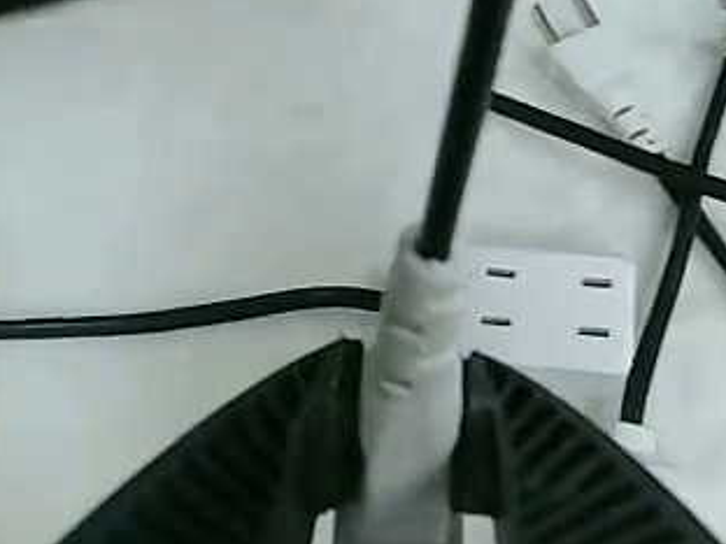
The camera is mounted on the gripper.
1. Please compare the point at x=182, y=19 and the plug at x=396, y=475 and say which is nearer to the camera. Answer in a sentence.
Of the point at x=182, y=19 and the plug at x=396, y=475, the shallower in depth is the plug at x=396, y=475.
2. how far the point at x=182, y=19 from the plug at x=396, y=475
Measure in millimeters. Answer in a sentence.
distance from the point at x=182, y=19 to the plug at x=396, y=475 is roughly 204 mm
3. The point at x=613, y=103 farther than the point at x=429, y=338 by? Measure in millimeters. Answer in a sentence.
Behind the point at x=429, y=338, at a greater camera distance, sits the point at x=613, y=103, by 144 mm.
4. Distance of the point at x=178, y=175 from the lens? Measure in millimeters. Answer in a sentence.
The z-distance from the camera to the point at x=178, y=175 is 279 mm.
5. Depth of the point at x=187, y=184 from the viewer? Measure in millimeters. Answer in a sentence.
By my estimate, the point at x=187, y=184 is 278 mm from the camera.
